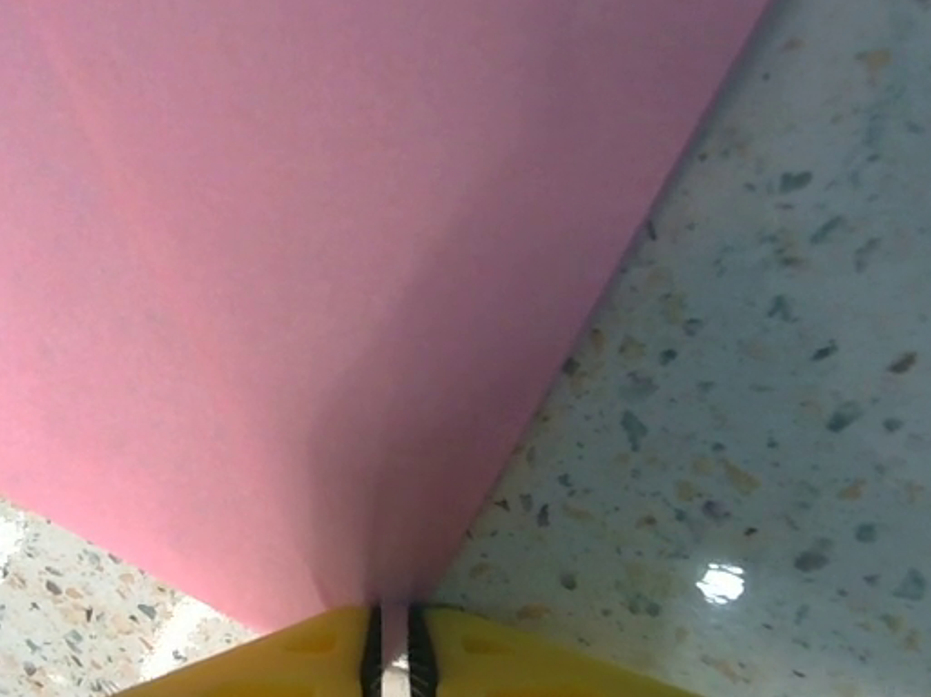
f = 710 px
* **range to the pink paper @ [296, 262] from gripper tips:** 5.1 centimetres
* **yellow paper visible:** False
